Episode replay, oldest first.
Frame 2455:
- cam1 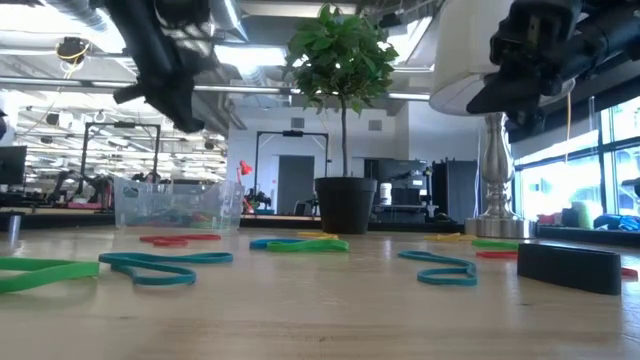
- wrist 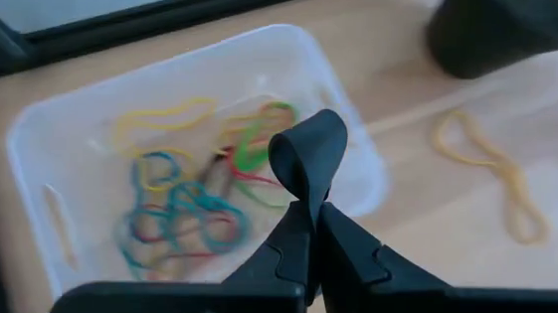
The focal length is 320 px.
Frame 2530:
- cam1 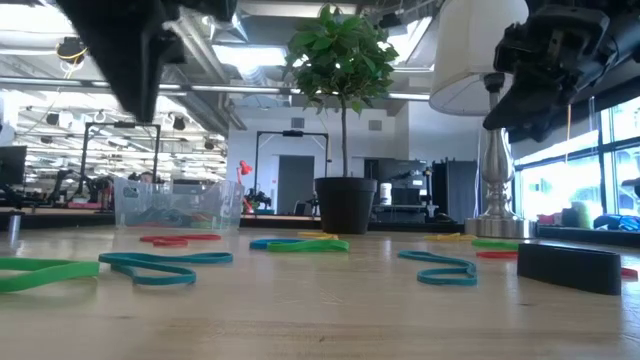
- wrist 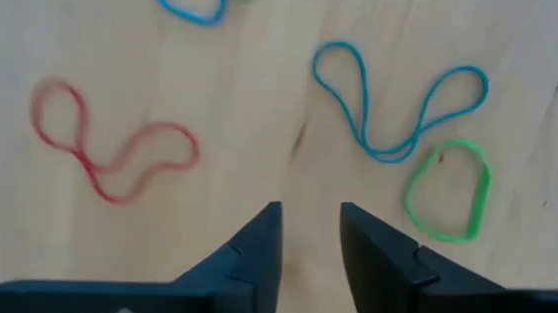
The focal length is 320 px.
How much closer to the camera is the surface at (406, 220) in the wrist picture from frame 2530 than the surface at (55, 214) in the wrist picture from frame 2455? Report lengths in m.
0.035
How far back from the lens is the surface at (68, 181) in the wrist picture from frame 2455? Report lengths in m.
0.251
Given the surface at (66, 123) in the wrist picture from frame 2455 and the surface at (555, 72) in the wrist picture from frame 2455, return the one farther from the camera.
surface at (555, 72) in the wrist picture from frame 2455
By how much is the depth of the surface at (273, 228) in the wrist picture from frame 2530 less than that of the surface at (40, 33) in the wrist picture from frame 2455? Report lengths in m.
0.179
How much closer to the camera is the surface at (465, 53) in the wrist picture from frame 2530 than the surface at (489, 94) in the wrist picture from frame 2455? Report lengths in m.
0.141
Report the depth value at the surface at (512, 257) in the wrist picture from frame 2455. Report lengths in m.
0.291
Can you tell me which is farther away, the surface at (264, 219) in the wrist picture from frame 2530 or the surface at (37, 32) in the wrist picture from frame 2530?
surface at (37, 32) in the wrist picture from frame 2530
